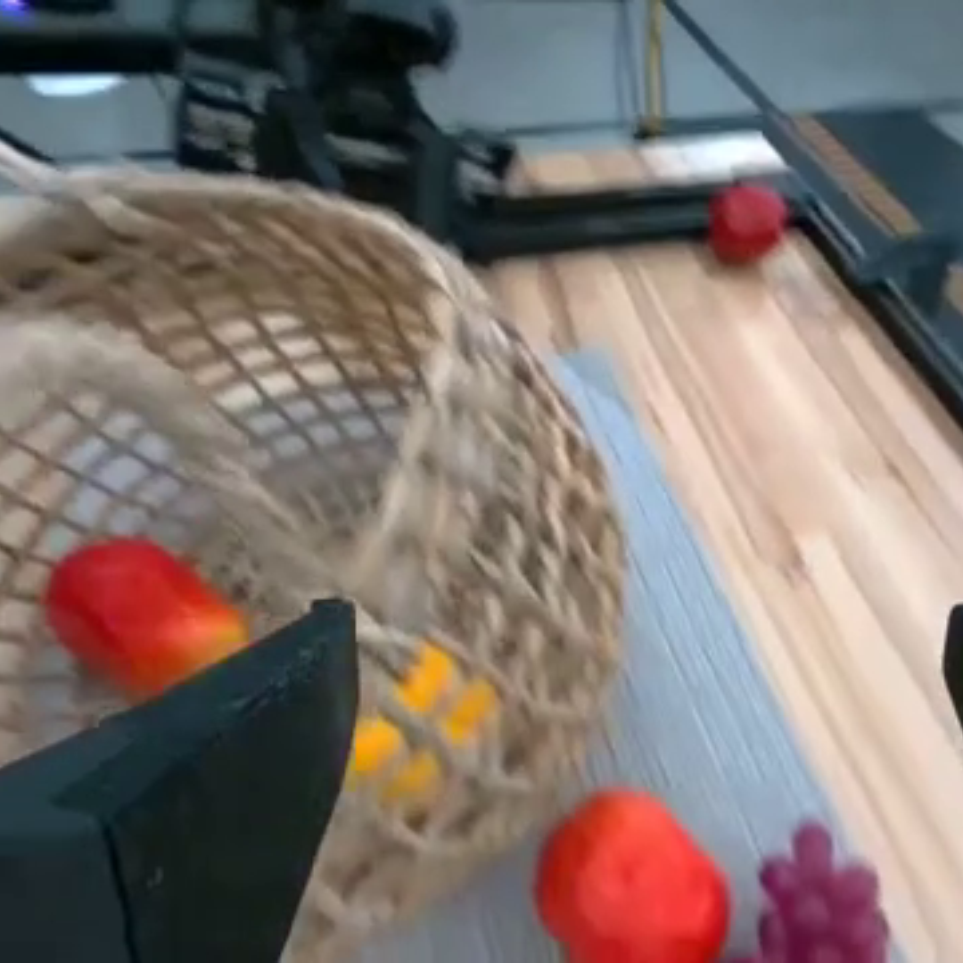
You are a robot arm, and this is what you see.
- the red fruit at 137,613 horizontal side vs hand: left
